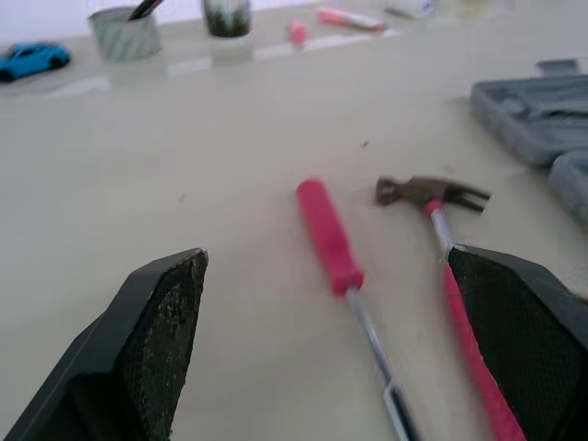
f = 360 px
- the screwdriver at pixel (333, 240) distance from lens: 21 centimetres
- the surface at (135, 336) camera depth: 6 centimetres
- distance between the screwdriver at pixel (333, 240) and the surface at (378, 210): 5 centimetres
- the surface at (561, 306) z-depth: 6 centimetres
- distance the surface at (116, 305) to the surface at (561, 306): 8 centimetres
- viewer distance to the surface at (382, 420): 15 centimetres
- lens-to-surface at (548, 173) distance: 28 centimetres
